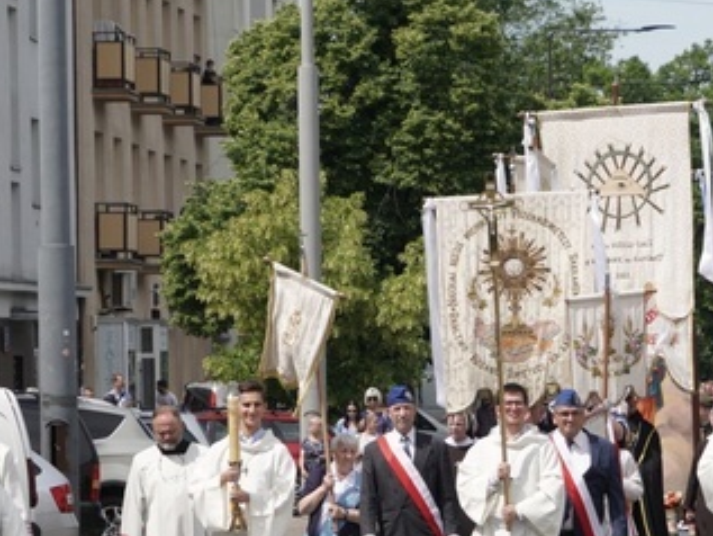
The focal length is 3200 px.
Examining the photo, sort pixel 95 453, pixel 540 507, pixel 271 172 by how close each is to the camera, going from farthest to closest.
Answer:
pixel 271 172
pixel 95 453
pixel 540 507

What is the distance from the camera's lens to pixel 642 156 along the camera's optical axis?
30311mm

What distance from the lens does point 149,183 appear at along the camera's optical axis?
67.8 m

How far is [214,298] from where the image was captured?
49578 mm

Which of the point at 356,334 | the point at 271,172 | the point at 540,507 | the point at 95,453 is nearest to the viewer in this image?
the point at 540,507

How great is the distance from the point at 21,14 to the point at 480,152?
8.31 meters

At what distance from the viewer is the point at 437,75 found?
184 feet

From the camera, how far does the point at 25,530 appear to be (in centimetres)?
1704

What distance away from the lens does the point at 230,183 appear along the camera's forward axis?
59.3 metres

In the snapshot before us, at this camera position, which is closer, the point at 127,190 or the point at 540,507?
the point at 540,507

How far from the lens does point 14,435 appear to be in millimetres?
26464

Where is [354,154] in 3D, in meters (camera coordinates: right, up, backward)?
(-0.04, 2.00, -56.30)

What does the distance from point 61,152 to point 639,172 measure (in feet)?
18.1

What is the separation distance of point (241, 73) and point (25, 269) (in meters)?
8.28

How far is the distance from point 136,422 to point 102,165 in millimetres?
29207

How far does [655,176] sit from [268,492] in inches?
524

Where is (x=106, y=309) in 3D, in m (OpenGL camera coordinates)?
(-4.88, -0.81, -62.81)

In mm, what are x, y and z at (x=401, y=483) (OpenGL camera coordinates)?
(269, -1285, -19159)

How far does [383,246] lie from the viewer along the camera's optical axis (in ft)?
182

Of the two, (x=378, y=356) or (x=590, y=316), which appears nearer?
(x=590, y=316)

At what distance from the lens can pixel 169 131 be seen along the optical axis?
70380 millimetres

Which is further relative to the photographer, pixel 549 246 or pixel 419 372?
pixel 419 372

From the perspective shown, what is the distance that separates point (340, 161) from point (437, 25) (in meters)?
2.92
